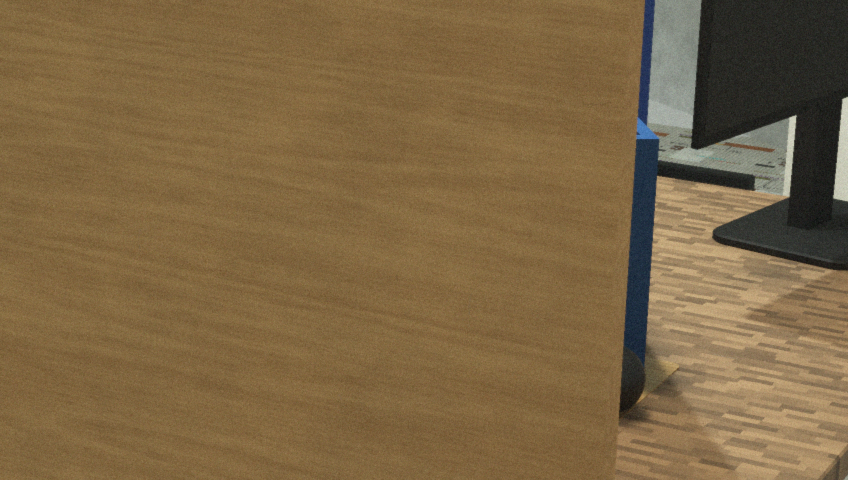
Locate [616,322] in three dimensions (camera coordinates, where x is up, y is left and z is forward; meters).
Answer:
(-0.043, -0.100, 1.033)

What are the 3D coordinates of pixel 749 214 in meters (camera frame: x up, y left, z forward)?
(0.028, -0.355, 2.176)

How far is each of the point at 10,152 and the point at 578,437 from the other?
38.6 centimetres

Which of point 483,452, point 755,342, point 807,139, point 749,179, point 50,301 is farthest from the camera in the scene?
point 749,179

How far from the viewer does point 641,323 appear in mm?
1655

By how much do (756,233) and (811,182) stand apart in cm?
8.0

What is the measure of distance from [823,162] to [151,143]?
1.145 meters

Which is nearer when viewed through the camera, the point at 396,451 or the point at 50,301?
the point at 396,451

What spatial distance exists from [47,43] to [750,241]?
1087 mm

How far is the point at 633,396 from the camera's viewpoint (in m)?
1.607

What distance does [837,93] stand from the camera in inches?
82.39

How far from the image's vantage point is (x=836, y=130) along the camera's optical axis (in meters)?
2.131

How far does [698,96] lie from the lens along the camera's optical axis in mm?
1864

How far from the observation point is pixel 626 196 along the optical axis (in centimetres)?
101.7

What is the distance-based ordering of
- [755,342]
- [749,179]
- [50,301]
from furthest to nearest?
[749,179] > [755,342] > [50,301]

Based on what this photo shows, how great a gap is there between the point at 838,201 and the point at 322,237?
1256mm

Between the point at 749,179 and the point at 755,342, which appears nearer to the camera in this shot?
the point at 755,342

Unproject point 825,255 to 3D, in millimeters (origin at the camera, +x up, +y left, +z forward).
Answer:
(-16, -410, 2039)

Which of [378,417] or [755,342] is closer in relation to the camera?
[378,417]

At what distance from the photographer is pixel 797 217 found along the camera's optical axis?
2129 mm

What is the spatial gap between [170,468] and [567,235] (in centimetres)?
30.9

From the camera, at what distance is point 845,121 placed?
2.972 metres

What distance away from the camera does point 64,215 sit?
1.177 meters
